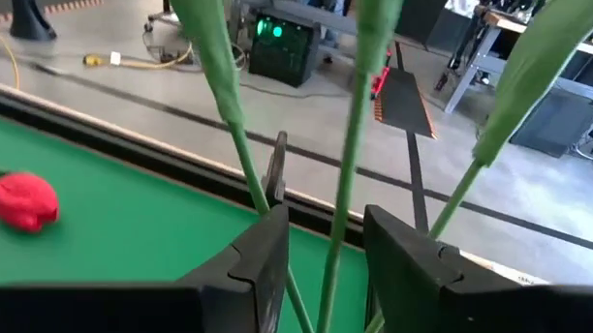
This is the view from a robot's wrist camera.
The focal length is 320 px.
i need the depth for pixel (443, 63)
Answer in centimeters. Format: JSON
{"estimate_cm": 427.9}

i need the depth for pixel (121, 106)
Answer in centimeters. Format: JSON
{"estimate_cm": 192.0}

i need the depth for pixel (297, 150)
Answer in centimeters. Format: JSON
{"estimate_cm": 191.6}

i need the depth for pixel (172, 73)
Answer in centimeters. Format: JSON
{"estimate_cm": 240.4}

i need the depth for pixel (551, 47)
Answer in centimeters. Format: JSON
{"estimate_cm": 8.4}

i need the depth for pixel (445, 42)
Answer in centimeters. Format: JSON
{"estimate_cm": 467.6}

